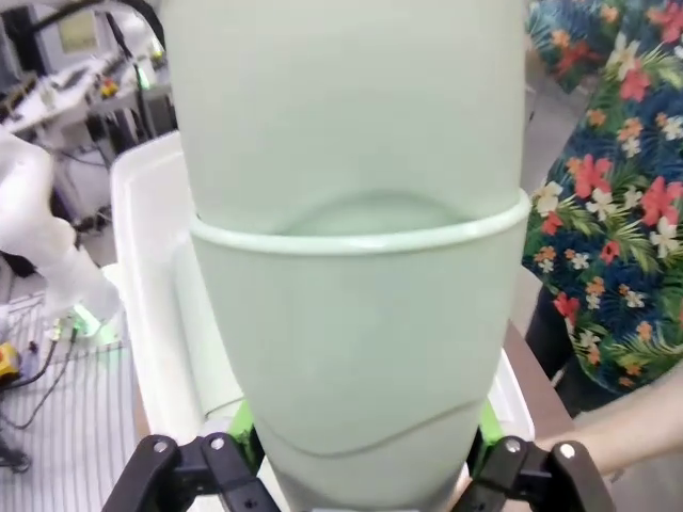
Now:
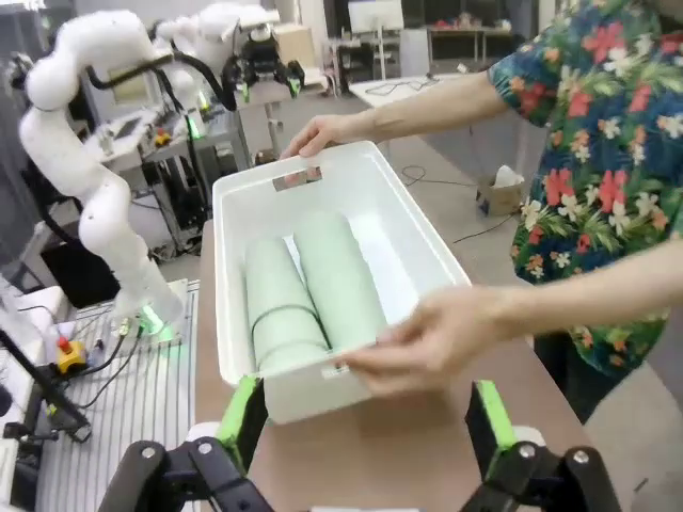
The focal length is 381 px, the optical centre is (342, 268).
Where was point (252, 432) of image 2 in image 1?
on the gripper
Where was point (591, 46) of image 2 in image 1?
[658, 20]
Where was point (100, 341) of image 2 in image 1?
[33, 344]
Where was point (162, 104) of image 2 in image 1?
[115, 50]
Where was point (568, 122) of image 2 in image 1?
[617, 103]
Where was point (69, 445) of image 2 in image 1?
[11, 476]
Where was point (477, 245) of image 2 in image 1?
hidden
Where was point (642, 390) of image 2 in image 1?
hidden
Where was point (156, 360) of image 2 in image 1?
[94, 367]
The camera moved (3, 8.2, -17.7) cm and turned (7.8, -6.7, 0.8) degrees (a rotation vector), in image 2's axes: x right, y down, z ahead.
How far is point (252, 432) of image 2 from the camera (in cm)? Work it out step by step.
Match in image 1: it moves with the camera, so can't triangulate
Depth by eye: about 11.9 cm
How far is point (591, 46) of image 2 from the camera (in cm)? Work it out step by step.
Match in image 1: (658, 20)
Lens distortion: too large to triangulate
Depth by eye: about 45.4 cm
